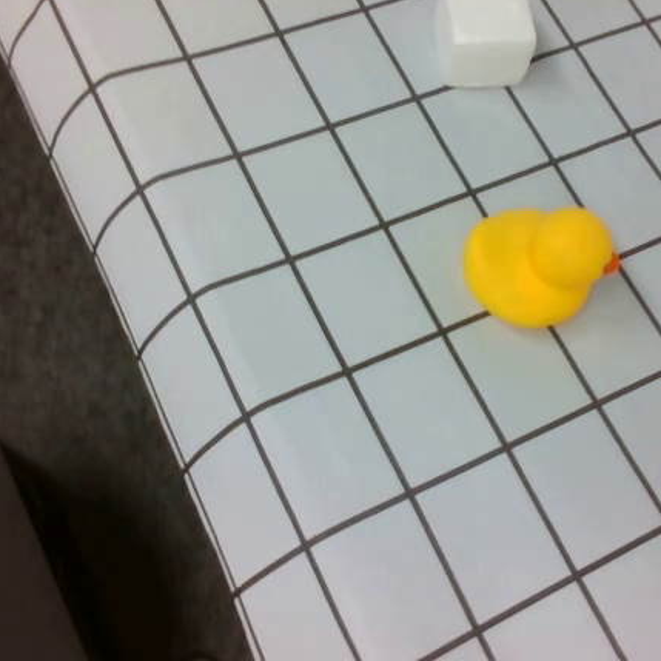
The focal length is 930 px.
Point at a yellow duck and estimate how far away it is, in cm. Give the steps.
Position in the image: (535, 264)
Opposite edges: (539, 212), (543, 326)
Size in the image = sqrt((543 - 539)**2 + (326 - 212)**2) = 114 px
Actual size ~ 4.4 cm
Depth = focal length * actual size / size in the image = 930 * 4.4 / 114 = 35.9 cm
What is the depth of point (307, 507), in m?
0.329
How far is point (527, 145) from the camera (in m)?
0.400
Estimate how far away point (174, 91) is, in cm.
38.3
